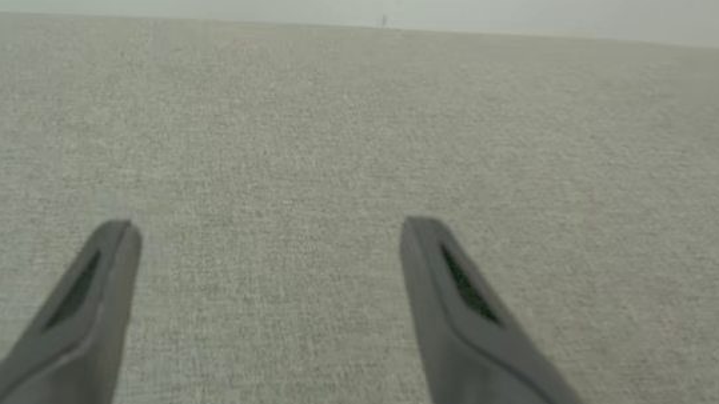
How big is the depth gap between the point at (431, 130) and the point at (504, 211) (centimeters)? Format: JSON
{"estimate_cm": 4.0}
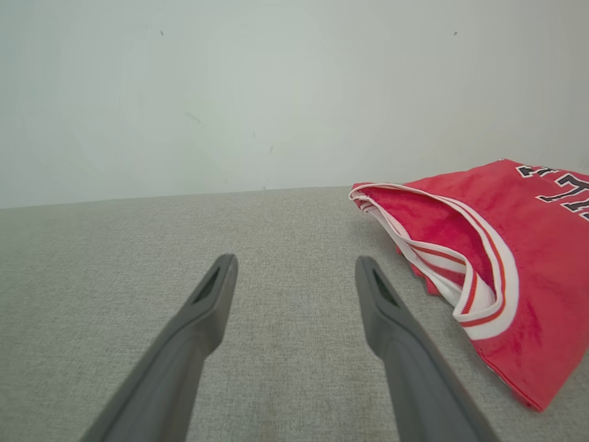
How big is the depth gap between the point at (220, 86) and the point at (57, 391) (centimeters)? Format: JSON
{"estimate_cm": 42.6}
